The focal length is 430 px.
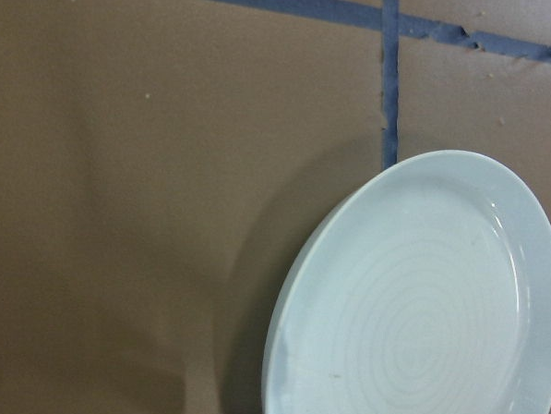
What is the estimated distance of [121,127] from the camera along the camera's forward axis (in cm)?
14.1

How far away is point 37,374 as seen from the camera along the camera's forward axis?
0.436 feet

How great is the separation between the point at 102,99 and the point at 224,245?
2.57 inches

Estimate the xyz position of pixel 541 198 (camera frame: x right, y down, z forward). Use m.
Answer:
(0.157, -0.005, 0.255)

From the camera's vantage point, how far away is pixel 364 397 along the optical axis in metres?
0.192

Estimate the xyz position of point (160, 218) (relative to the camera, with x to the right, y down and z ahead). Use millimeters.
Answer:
(-40, 4, 149)

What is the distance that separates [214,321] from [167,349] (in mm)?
19

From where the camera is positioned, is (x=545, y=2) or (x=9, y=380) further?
(x=545, y=2)

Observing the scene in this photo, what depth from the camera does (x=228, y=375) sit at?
0.164 meters

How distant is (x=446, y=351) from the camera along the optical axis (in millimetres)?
217

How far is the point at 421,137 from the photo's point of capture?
0.673 ft

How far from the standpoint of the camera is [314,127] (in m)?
0.176

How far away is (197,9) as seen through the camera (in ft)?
0.494

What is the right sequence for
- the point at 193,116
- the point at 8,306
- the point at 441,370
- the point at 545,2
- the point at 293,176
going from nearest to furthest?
1. the point at 8,306
2. the point at 193,116
3. the point at 293,176
4. the point at 441,370
5. the point at 545,2

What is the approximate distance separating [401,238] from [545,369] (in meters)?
0.127

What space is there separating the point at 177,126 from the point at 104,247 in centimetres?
4.8

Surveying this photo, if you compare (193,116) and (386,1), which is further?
(386,1)

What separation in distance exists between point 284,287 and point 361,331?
0.047 meters

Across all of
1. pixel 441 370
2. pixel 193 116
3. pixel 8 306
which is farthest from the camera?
pixel 441 370

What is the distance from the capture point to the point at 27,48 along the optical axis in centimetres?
12.7

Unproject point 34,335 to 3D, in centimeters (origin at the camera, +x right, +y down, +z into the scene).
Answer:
(-7.5, 4.0, 13.2)

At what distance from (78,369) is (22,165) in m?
0.067

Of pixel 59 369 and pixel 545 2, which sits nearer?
pixel 59 369
